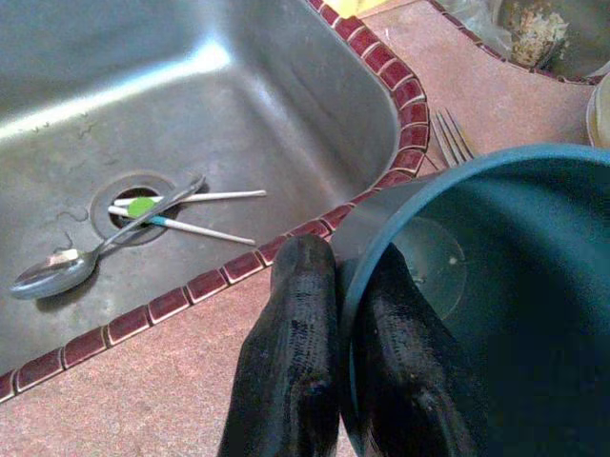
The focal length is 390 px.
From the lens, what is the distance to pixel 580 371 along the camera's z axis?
0.09 m

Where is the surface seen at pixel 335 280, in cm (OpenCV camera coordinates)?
(0.5, 0.9, 6.7)

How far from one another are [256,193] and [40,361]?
0.25 metres

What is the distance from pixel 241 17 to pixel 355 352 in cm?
41.4

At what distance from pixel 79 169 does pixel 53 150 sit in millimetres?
36

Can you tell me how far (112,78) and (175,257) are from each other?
213mm

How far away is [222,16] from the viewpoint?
397mm

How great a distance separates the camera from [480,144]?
23.7cm

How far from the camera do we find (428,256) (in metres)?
0.12

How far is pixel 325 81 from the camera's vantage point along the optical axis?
332 mm

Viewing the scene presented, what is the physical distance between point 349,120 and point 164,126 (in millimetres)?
216

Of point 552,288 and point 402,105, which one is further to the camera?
point 402,105

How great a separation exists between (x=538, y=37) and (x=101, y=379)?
24.94 inches

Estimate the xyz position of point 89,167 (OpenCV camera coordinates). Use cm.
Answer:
(-22.8, -6.2, 39.5)

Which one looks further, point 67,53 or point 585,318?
point 67,53

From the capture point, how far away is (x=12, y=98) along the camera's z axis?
37.2 cm

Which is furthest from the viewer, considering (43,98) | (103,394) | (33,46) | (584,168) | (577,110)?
(43,98)

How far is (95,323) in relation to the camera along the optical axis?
329 mm

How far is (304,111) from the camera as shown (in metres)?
0.39

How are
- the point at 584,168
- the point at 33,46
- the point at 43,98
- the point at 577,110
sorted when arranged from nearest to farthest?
the point at 584,168
the point at 577,110
the point at 33,46
the point at 43,98

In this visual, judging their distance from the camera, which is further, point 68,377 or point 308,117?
point 308,117

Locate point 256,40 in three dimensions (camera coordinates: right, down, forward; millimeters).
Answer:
(-54, -196, 400)

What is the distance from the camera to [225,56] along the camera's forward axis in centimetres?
43.3
